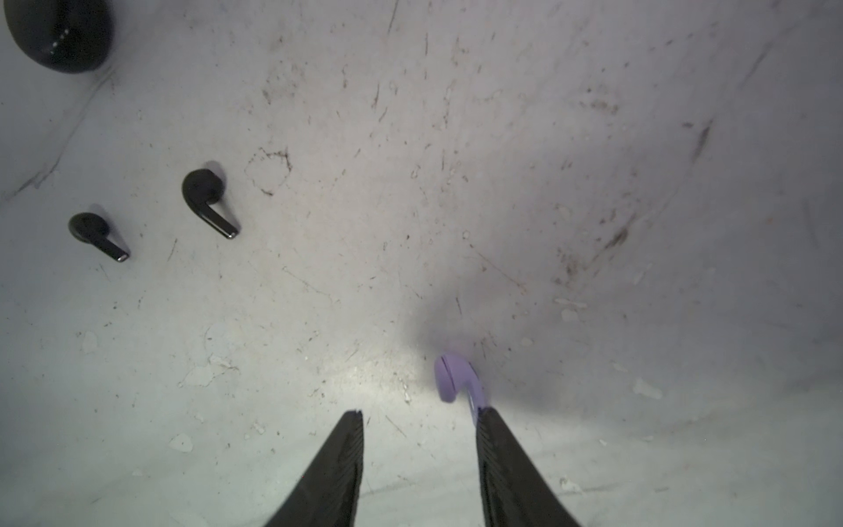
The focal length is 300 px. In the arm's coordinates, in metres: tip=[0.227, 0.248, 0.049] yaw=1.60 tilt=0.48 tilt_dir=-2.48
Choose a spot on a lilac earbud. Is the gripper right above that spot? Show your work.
Lilac earbud: at (455, 374)
Going straight down, the gripper lands at: (435, 374)
Error right in the picture: about 0.008 m
Error up in the picture: about 0.003 m
Picture right, in the arm's axes = (cos(yaw), sin(yaw)) = (cos(1.60), sin(1.60)) = (-0.029, 1.000)
Picture up, in the arm's axes = (-sin(yaw), cos(yaw)) = (-1.000, -0.029)
Move = error right * picture right + error up * picture up = 0.008 * (-0.029, 1.000) + 0.003 * (-1.000, -0.029) = (-0.003, 0.008) m
New position = tip + move = (0.227, 0.248) + (-0.003, 0.008) = (0.224, 0.256) m
Distance to move = sqrt((-0.003)^2 + 0.008^2) = 0.009 m
Lined up (within 0.02 m)? 0.009 < 0.02, so yes
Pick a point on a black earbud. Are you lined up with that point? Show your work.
Black earbud: at (203, 187)
Going straight down, the gripper lands at: (435, 374)
Error right in the picture: about -0.108 m
Error up in the picture: about 0.076 m
Picture right, in the arm's axes = (cos(yaw), sin(yaw)) = (cos(1.60), sin(1.60)) = (-0.029, 1.000)
Picture up, in the arm's axes = (-sin(yaw), cos(yaw)) = (-1.000, -0.029)
Move = error right * picture right + error up * picture up = -0.108 * (-0.029, 1.000) + 0.076 * (-1.000, -0.029) = (-0.073, -0.110) m
New position = tip + move = (0.227, 0.248) + (-0.073, -0.110) = (0.154, 0.138) m
Distance to move = sqrt((-0.073)^2 + (-0.110)^2) = 0.132 m
Lined up (within 0.02 m)? 0.132 >= 0.02, so no
